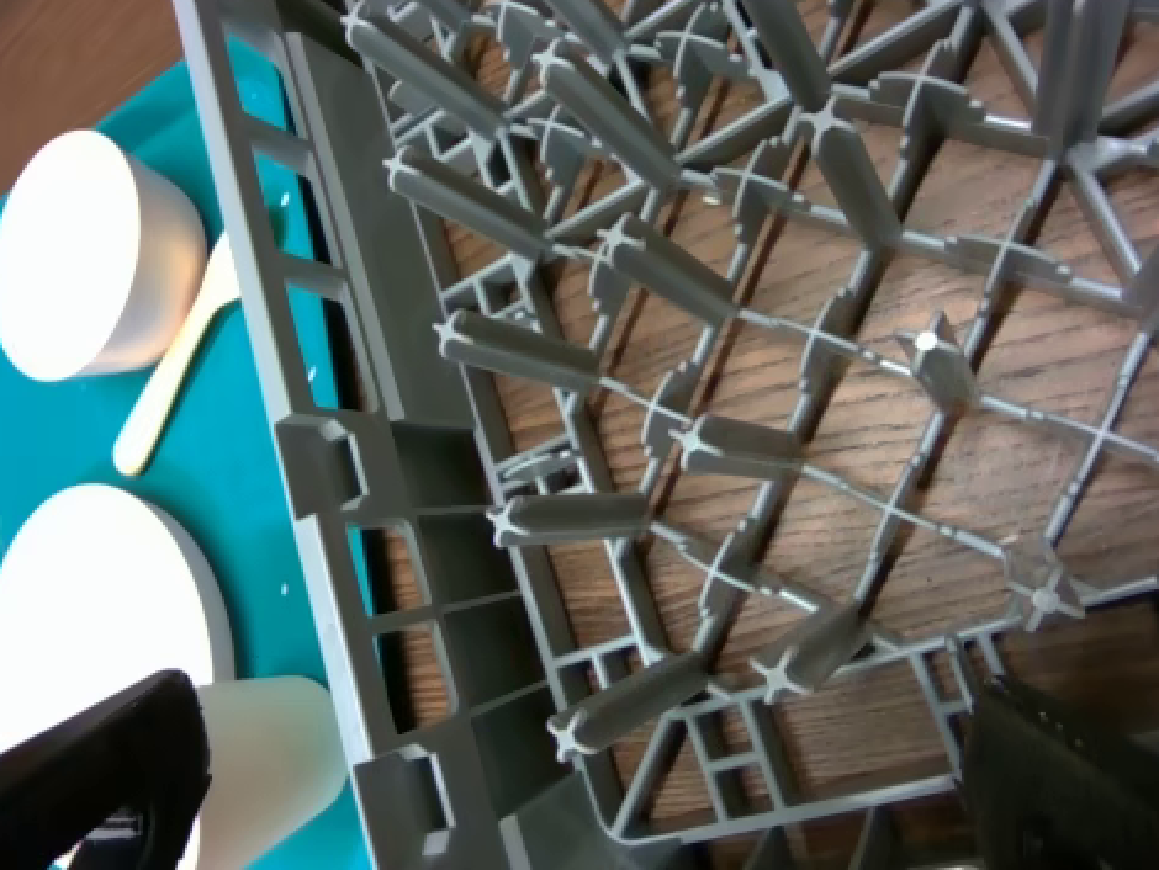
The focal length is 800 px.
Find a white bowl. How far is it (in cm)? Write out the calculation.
Position in the image: (99, 250)
Opposite edges: (35, 379), (142, 165)
Apparent size = √((142 − 35)² + (379 − 165)²) = 239 px
True size ≈ 11.4 cm
Distance from the camera = focal length × true size ÷ apparent size = 800 × 11.4 ÷ 239 = 38.2 cm
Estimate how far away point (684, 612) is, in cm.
26.8
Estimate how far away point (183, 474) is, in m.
0.393
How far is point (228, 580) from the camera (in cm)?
37.3
